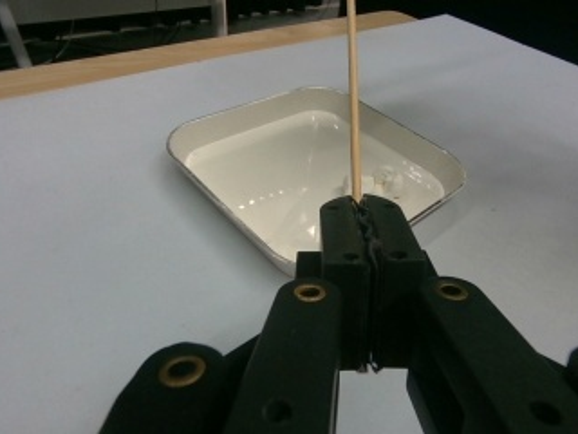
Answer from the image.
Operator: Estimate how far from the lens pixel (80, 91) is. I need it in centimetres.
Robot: Pixel (80, 91) appears at a camera distance of 32.4 centimetres.
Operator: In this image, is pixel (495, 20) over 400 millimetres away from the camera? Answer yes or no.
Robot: yes
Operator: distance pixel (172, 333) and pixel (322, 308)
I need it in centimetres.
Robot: Going straight from pixel (172, 333) to pixel (322, 308) covers 12.6 centimetres.
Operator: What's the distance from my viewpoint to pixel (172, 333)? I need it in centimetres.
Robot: In this image, the depth of pixel (172, 333) is roughly 17.6 centimetres.
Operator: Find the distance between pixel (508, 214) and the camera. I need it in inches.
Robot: Relative to the camera, pixel (508, 214) sits at a depth of 9.7 inches.
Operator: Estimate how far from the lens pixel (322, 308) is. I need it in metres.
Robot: From where the picture was taken, pixel (322, 308) is about 0.069 metres away.
